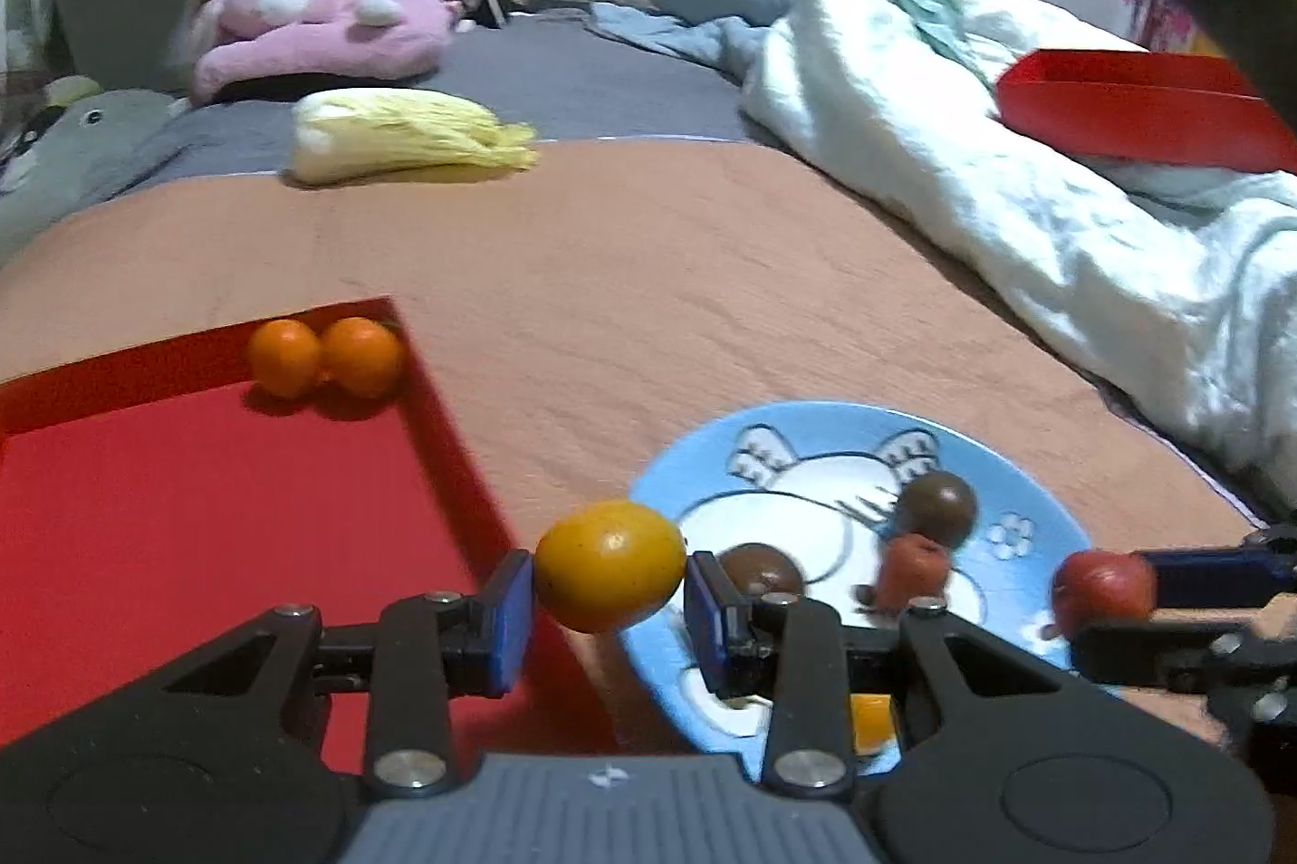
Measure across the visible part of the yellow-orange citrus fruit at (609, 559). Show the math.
Physical span ≈ 2.9 cm
Edge pixels: (600, 502), (620, 628)
Span in pixels = √((620 − 600)² + (628 − 502)²) = 128 px
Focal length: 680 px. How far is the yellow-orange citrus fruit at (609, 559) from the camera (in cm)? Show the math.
Distance = focal length × physical span ÷ span in pixels = 680 × 2.9 ÷ 128 = 15.4 cm
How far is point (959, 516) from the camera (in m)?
0.245
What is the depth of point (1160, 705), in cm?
19.6
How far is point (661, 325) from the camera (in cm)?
38.3
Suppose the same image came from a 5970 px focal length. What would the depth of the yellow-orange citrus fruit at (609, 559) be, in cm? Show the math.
Distance = focal length × physical span ÷ span in pixels = 5970 × 2.9 ÷ 128 = 135.3 cm
